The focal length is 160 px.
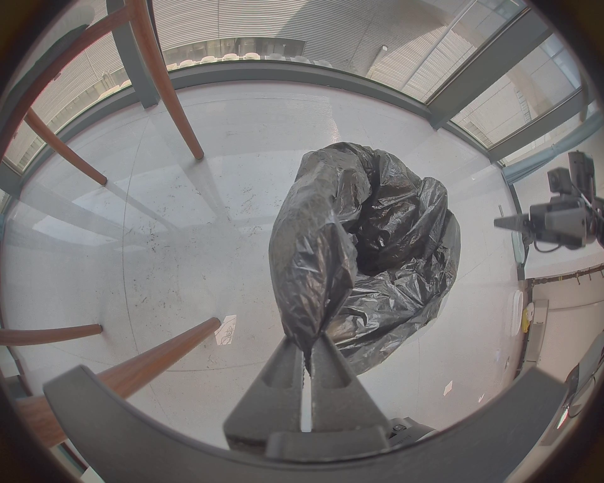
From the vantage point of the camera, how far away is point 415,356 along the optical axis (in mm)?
412

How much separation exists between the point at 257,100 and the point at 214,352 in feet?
2.373

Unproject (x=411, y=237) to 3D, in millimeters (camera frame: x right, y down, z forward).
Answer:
(122, -4, 163)

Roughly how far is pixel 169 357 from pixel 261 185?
1.214ft

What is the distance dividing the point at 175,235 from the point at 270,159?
29.7 cm

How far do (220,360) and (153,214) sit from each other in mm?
371

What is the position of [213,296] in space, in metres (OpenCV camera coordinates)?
(-0.190, 0.119, 0.314)

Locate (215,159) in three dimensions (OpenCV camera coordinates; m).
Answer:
(-0.221, -0.206, 0.358)

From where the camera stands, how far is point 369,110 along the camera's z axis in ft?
1.812

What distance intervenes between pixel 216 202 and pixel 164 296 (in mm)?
246

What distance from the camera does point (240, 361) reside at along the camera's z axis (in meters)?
0.303

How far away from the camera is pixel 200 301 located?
30.4 cm

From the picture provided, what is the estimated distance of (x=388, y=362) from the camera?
38.7 centimetres

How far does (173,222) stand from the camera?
312 mm

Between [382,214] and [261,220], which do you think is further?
[261,220]

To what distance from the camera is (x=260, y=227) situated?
0.360 metres

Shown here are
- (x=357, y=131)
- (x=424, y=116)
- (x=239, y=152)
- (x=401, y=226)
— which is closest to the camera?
(x=401, y=226)

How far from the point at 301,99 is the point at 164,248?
62.4cm

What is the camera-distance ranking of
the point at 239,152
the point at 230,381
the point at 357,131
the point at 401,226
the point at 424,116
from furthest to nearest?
the point at 424,116, the point at 357,131, the point at 239,152, the point at 230,381, the point at 401,226

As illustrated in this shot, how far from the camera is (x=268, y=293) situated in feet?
1.130

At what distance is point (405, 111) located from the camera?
64.7cm

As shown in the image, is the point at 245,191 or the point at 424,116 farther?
the point at 424,116

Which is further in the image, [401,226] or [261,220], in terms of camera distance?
[261,220]
